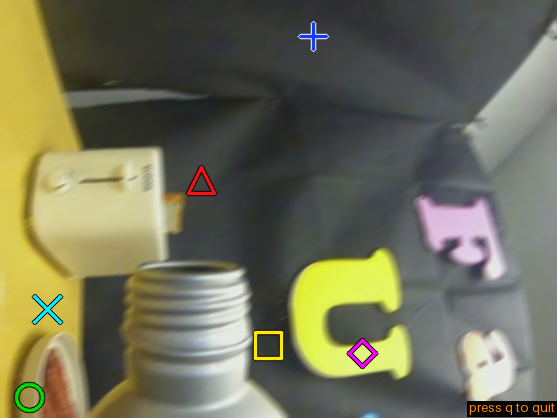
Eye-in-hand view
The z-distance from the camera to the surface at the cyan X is 0.40 meters.
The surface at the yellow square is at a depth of 0.72 meters.
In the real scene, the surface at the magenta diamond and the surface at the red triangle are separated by 0.57 meters, point to point.
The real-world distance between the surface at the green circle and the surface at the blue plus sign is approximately 1.13 meters.
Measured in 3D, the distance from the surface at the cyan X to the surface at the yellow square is 0.45 meters.
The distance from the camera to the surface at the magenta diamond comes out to 0.77 meters.
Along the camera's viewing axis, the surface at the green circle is 0.24 meters out.
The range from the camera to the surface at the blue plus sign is 1.02 meters.
